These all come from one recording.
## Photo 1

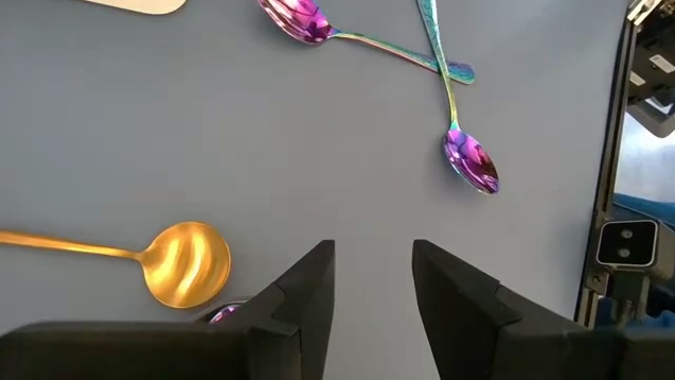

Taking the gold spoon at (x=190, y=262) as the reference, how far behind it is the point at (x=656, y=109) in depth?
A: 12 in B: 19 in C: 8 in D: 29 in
D: 29 in
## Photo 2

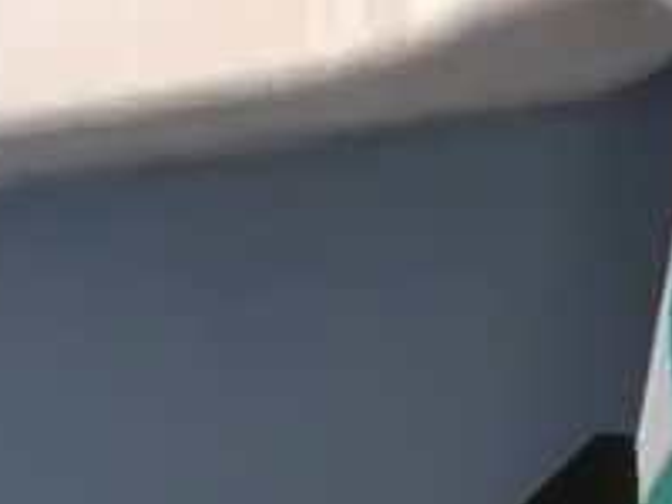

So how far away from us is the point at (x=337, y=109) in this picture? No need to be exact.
6 in
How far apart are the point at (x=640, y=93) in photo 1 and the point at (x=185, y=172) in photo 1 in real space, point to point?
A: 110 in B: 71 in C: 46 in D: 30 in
D: 30 in
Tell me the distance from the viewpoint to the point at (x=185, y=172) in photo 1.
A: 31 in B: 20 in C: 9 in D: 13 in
C: 9 in
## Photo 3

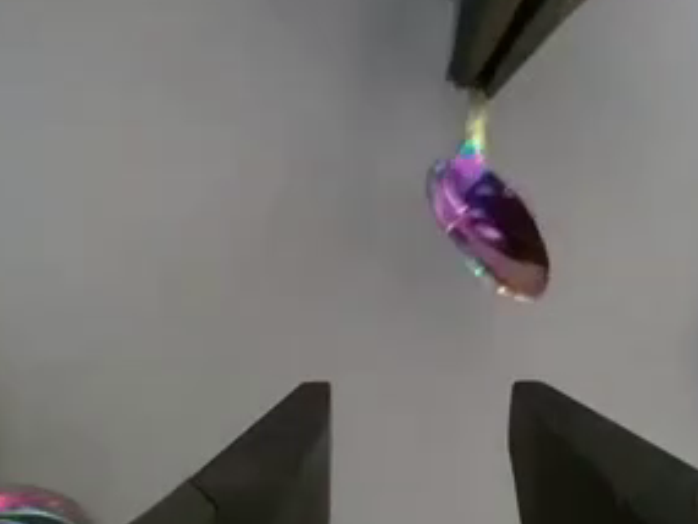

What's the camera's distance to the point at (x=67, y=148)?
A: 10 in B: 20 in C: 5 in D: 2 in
A: 10 in
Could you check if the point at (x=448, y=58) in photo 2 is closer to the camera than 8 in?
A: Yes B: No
A: Yes
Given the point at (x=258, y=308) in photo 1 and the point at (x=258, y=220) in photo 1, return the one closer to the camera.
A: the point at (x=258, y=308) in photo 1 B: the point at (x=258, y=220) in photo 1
A: the point at (x=258, y=308) in photo 1
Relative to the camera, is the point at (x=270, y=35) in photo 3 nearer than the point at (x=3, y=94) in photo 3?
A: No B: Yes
A: No
